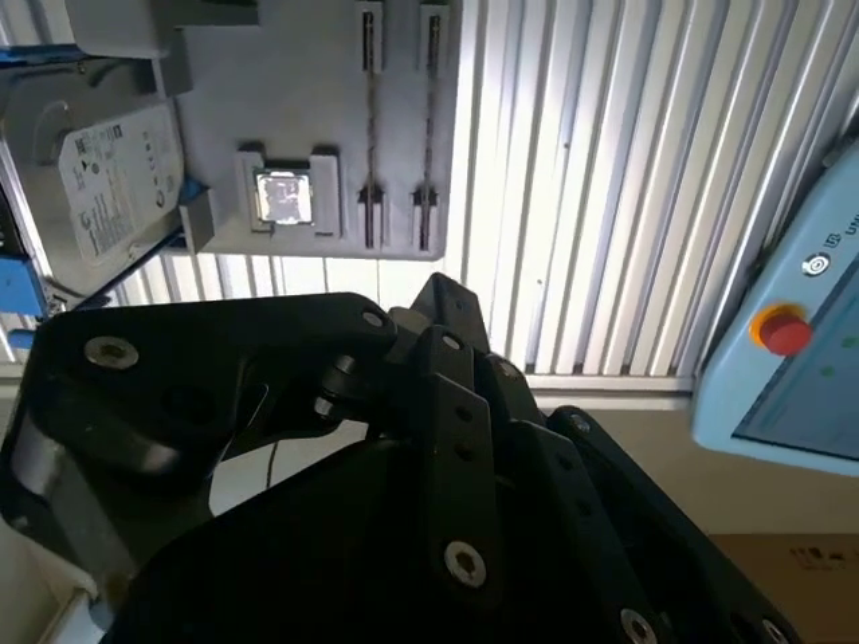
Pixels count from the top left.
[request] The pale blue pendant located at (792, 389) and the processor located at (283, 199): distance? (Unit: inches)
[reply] It's about 15.9 in.
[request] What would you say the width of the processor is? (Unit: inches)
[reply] Maybe 1.4 in.
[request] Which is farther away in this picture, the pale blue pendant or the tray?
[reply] I'd go with the pale blue pendant.
